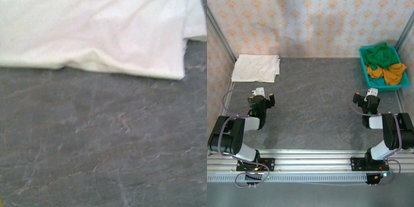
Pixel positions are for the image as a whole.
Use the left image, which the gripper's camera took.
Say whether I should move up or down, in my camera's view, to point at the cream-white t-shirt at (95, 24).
up
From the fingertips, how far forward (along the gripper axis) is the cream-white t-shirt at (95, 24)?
0.243 m
